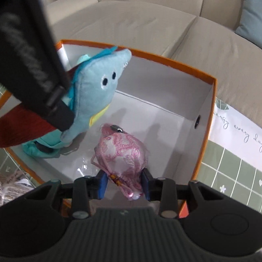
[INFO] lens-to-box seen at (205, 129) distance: 5.7 in.
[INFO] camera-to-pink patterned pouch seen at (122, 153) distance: 5.6 in.
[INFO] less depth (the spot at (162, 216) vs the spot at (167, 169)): The spot at (162, 216).
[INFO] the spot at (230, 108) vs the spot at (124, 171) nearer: The spot at (124, 171).
